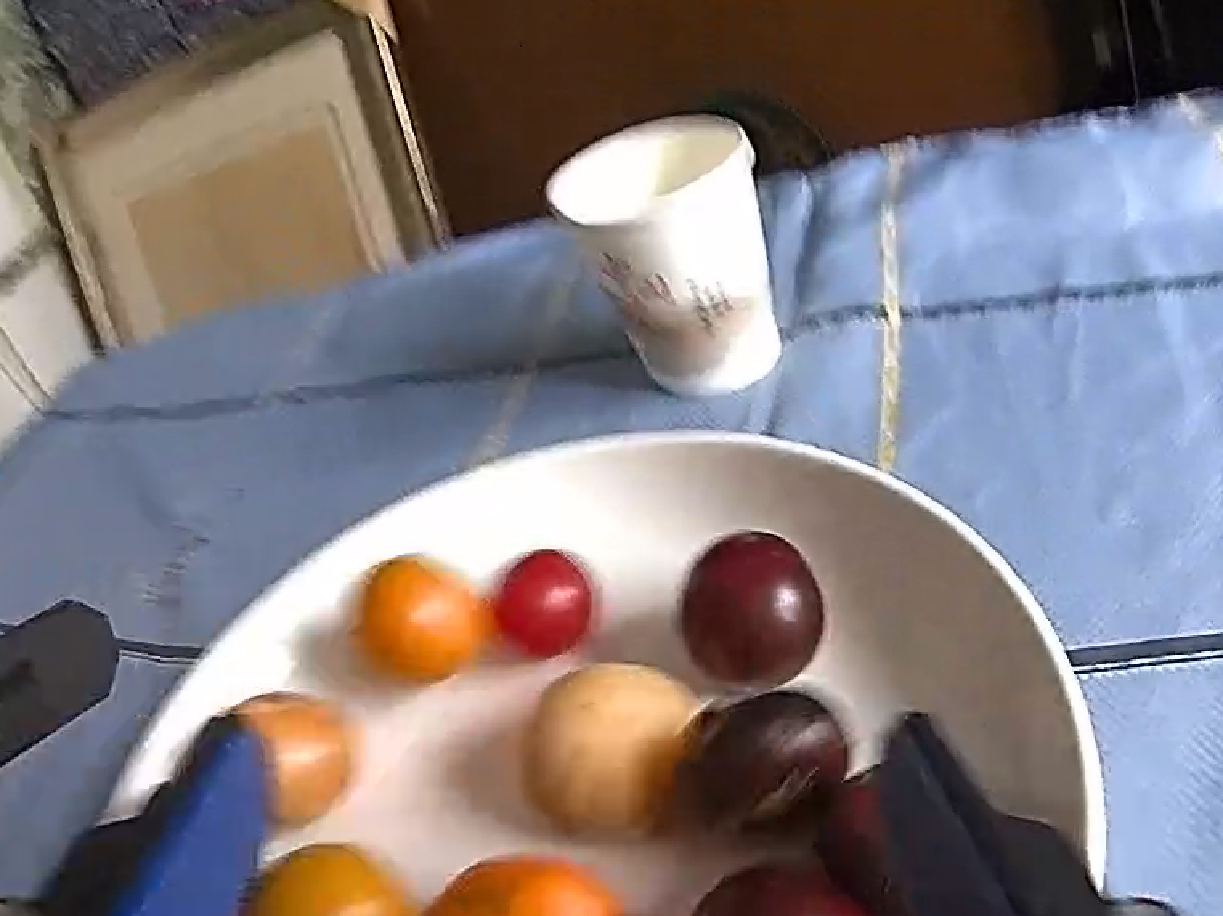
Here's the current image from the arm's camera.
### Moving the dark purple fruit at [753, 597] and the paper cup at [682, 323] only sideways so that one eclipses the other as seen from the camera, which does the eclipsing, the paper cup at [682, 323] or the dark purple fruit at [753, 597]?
the dark purple fruit

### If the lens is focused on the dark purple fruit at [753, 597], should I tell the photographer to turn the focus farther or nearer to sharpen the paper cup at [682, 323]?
farther

